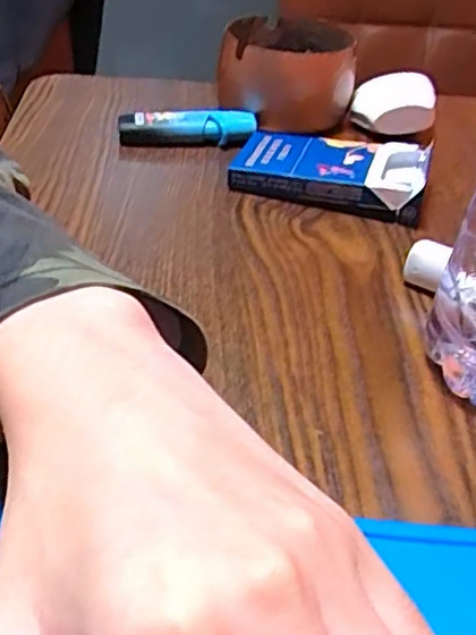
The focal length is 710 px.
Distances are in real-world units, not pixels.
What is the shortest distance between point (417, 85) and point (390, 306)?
22.8 cm

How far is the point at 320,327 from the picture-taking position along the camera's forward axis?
306mm

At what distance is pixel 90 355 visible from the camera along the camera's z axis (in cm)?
17.3

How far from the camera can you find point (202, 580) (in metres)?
0.119

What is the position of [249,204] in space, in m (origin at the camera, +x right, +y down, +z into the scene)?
(0.006, -0.060, 0.390)

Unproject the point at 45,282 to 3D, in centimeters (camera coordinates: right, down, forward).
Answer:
(-5.3, -0.9, 19.5)

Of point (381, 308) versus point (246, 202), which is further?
point (246, 202)

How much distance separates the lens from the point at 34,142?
1.436ft

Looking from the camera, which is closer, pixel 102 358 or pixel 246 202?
pixel 102 358

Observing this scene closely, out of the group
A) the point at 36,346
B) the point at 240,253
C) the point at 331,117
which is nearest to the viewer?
the point at 36,346

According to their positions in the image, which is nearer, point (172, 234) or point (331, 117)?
point (172, 234)

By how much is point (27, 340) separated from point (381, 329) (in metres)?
0.174

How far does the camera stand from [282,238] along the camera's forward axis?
0.363m

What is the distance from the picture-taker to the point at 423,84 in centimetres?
48.8

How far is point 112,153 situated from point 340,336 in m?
0.206

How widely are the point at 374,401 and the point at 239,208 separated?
0.155 metres

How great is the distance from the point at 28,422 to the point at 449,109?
1.458 feet

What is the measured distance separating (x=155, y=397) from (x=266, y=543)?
5.2cm

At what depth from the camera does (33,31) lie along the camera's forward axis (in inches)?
43.59

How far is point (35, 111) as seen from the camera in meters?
0.469

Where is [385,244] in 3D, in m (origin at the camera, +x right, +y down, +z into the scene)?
(0.074, -0.036, 0.360)

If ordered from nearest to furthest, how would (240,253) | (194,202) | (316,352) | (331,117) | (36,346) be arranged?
(36,346) < (316,352) < (240,253) < (194,202) < (331,117)

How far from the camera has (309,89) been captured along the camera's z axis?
484 mm
